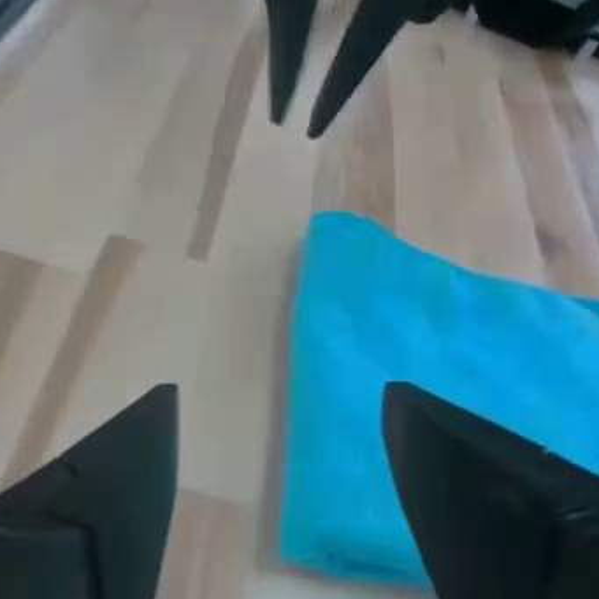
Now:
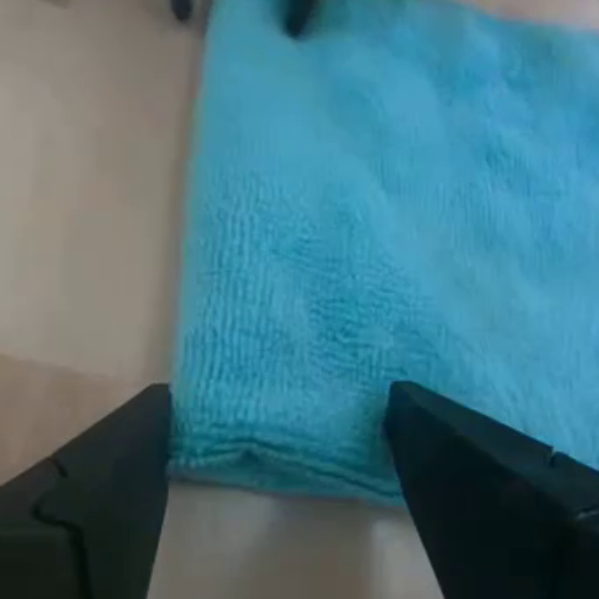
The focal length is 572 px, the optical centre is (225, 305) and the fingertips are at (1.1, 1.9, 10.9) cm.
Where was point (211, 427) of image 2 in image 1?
[304, 528]
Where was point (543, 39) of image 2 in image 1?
[495, 285]
